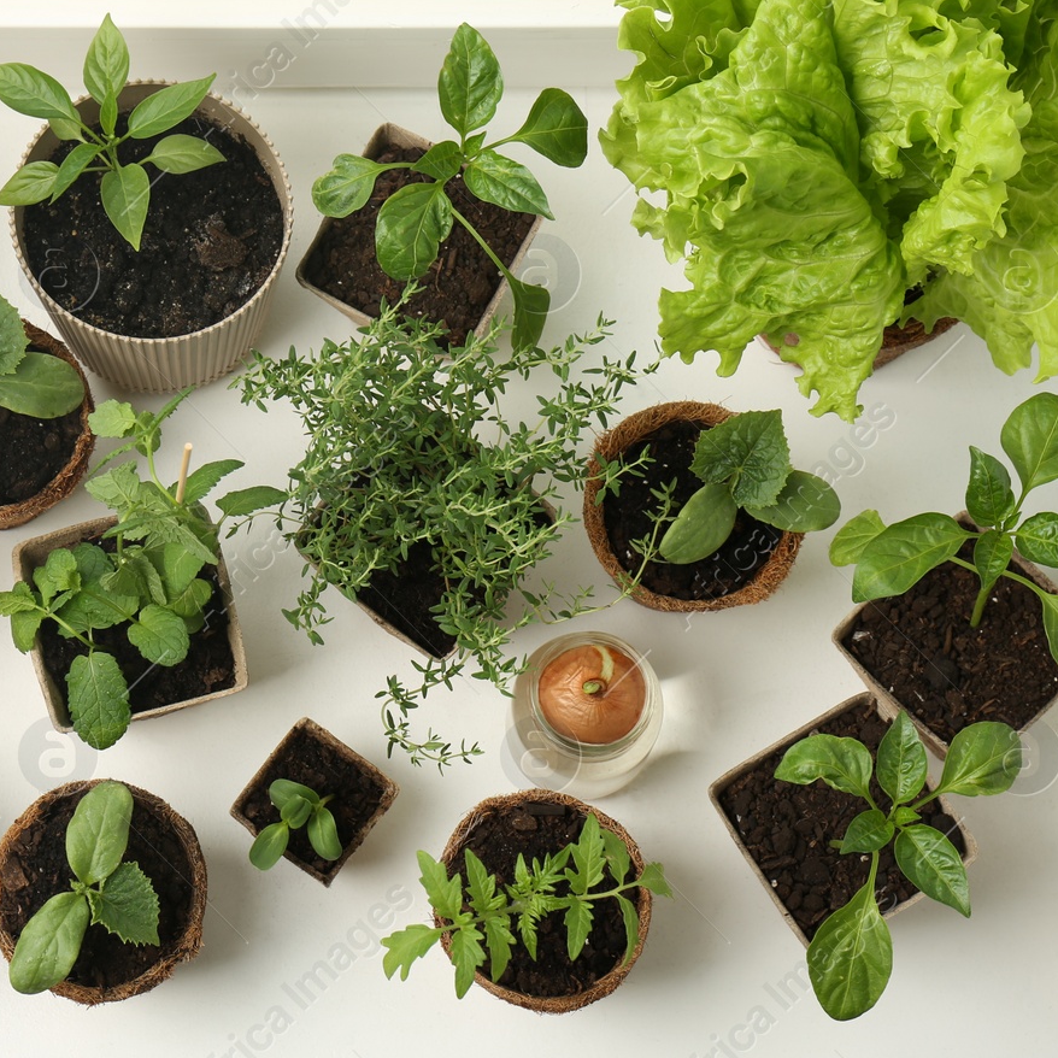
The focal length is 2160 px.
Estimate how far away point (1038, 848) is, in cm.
86.5
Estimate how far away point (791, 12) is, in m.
0.757
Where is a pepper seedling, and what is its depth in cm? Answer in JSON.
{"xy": [1003, 540], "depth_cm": 79.5}
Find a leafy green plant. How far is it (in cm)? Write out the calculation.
Position in the image: (435, 483)
Endpoints: (435, 325), (440, 765)
Size in pixels = sqrt((440 - 435)^2 + (765 - 325)^2) = 440 px
Actual size: about 16.5 cm
Depth = focal length * actual size / size in pixels = 2160 * 16.5 / 440 = 81.0 cm
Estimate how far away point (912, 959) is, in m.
0.855
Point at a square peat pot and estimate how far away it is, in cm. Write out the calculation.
Position in the image: (817, 827)
Endpoints: (739, 765), (912, 903)
Size in pixels = sqrt((912 - 739)^2 + (903 - 765)^2) = 221 px
Actual size: about 8.6 cm
Depth = focal length * actual size / size in pixels = 2160 * 8.6 / 221 = 84.1 cm
